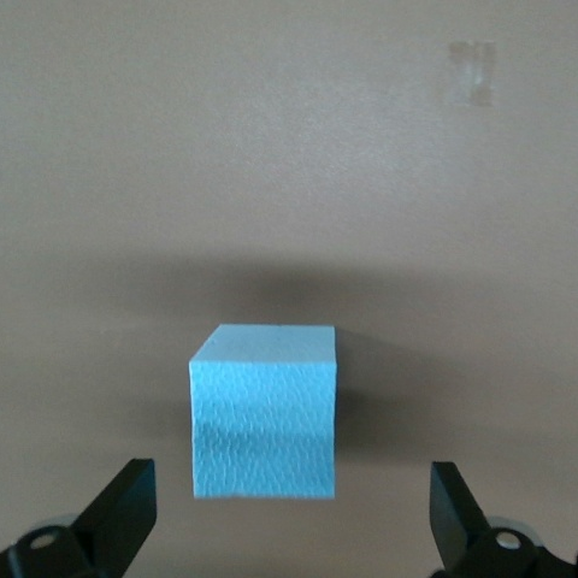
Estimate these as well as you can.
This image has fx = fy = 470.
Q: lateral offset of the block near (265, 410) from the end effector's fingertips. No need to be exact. left: 0.01 m
